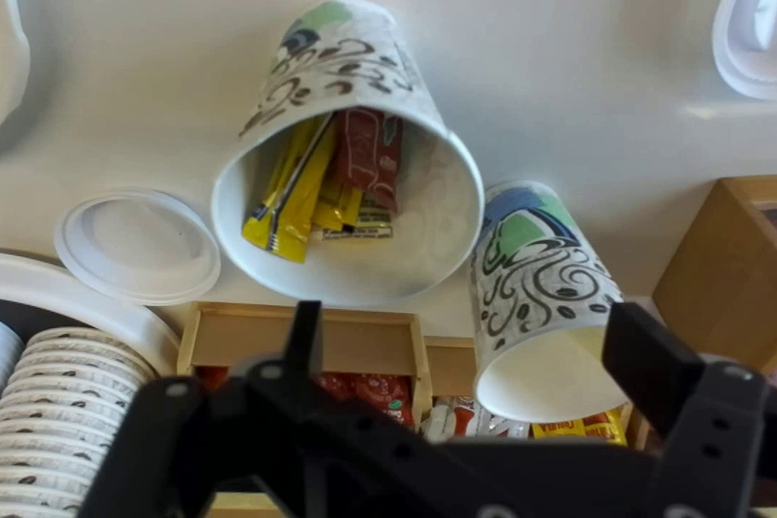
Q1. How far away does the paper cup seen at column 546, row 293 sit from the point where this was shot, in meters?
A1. 0.228 m

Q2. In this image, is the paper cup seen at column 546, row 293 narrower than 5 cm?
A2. no

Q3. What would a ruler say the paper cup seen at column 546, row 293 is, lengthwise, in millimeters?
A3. 126 mm

